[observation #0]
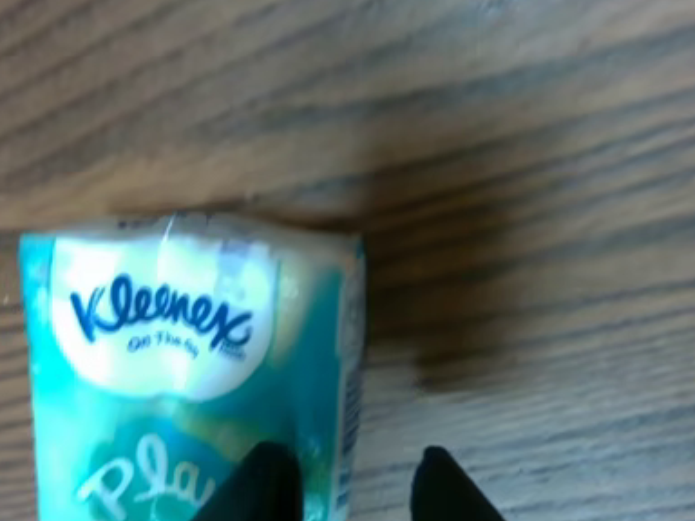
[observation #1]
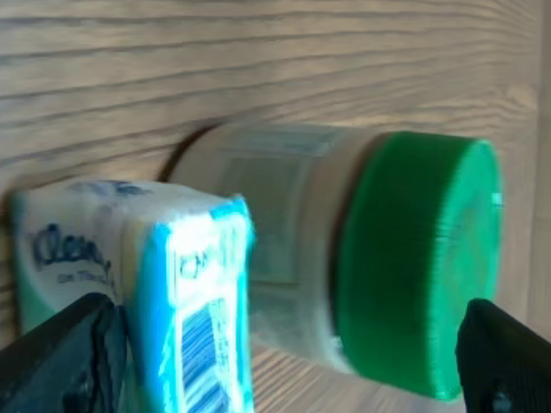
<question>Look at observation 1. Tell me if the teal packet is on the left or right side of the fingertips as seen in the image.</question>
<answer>Left.</answer>
